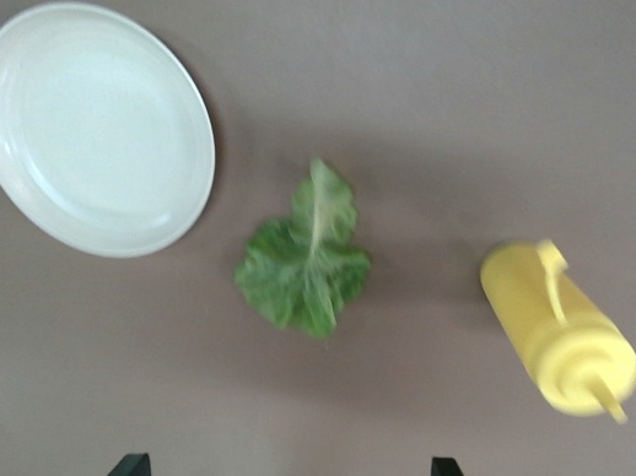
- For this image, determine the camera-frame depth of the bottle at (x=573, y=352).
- approximately 29.5cm
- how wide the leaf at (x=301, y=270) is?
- approximately 10.8cm
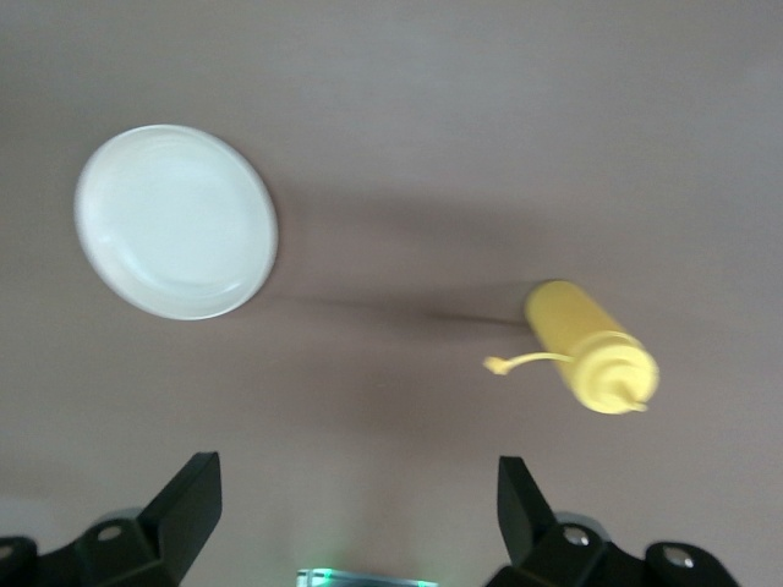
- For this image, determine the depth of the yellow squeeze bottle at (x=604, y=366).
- approximately 36.0cm
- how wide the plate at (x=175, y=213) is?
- approximately 20.2cm
